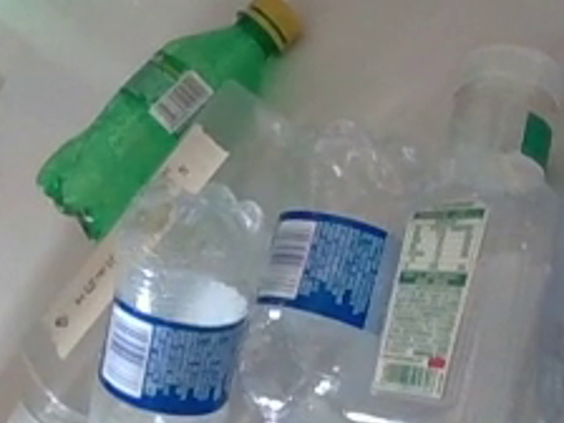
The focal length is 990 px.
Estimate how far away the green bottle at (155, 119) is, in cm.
52.4
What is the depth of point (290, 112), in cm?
51.8
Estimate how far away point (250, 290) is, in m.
0.40
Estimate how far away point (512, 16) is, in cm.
45.2
